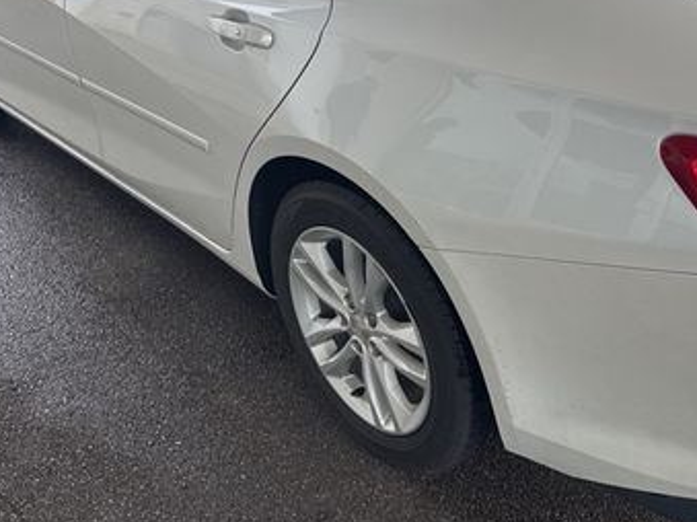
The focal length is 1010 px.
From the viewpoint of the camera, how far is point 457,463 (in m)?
2.34

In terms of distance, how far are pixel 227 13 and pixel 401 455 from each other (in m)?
1.13

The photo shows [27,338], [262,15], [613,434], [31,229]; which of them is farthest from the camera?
[31,229]

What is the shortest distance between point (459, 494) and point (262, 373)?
0.74 meters

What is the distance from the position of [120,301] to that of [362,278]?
48.8 inches

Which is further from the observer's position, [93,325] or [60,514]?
[93,325]

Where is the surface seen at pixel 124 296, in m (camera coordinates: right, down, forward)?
(-0.72, 0.11, 3.33)

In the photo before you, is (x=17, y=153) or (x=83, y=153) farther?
(x=17, y=153)

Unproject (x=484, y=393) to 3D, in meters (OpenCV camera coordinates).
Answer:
(0.29, 0.28, 2.18)

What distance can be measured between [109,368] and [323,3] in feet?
4.49

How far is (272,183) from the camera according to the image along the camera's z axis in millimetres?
2483

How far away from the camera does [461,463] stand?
2.44m

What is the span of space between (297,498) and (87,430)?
0.65 m

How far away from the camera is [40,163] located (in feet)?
14.1

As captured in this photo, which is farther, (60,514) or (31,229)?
(31,229)

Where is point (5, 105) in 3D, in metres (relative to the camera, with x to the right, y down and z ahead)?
(-1.34, -0.61, 4.00)

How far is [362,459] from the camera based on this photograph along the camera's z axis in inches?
101

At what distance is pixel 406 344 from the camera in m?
2.27

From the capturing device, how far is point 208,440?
2.68 meters

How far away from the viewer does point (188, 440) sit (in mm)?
2683

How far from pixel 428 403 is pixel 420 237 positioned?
0.45m

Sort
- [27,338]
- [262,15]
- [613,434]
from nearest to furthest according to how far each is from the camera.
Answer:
[613,434]
[262,15]
[27,338]

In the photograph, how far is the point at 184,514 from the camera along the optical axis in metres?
2.46
